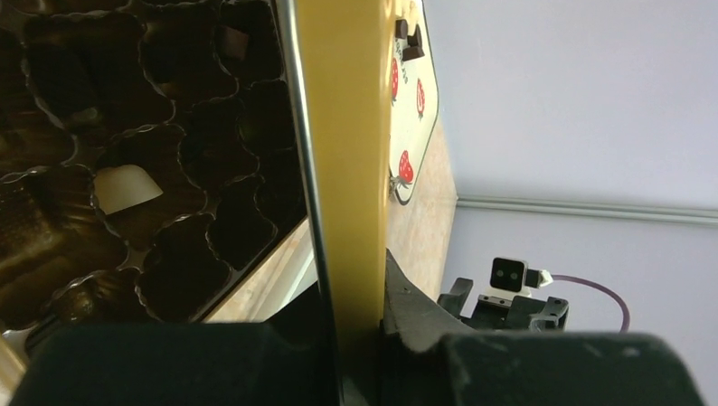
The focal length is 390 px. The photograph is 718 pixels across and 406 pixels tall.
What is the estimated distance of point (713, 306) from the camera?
783 mm

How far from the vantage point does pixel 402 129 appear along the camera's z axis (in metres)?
0.590

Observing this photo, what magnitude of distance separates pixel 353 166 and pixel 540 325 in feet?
1.391

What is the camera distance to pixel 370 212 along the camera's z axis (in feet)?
0.202

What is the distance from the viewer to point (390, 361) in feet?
0.251

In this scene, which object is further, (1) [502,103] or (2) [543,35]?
(1) [502,103]

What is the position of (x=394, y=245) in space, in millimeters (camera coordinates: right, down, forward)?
(55, 65, 602)

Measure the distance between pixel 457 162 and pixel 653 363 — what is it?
0.946 metres

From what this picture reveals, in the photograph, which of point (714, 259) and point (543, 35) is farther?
point (714, 259)

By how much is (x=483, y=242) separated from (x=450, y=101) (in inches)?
16.05

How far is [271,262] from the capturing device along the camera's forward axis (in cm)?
32.5

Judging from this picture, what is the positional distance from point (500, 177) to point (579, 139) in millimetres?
209

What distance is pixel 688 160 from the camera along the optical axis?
75.8 centimetres

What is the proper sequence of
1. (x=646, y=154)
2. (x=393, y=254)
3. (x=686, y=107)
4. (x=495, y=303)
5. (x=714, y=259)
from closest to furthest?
(x=495, y=303), (x=393, y=254), (x=686, y=107), (x=646, y=154), (x=714, y=259)

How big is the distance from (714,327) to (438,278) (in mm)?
550

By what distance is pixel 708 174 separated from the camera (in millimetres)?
781

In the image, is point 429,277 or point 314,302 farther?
point 429,277

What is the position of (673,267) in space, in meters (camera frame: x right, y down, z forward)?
(0.694, 0.142, 0.845)

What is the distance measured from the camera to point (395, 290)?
100mm

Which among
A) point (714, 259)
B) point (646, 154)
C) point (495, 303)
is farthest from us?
point (714, 259)

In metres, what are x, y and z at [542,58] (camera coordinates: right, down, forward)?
(0.307, -0.243, 0.649)

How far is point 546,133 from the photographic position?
0.791m

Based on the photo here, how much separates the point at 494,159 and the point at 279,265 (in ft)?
2.304
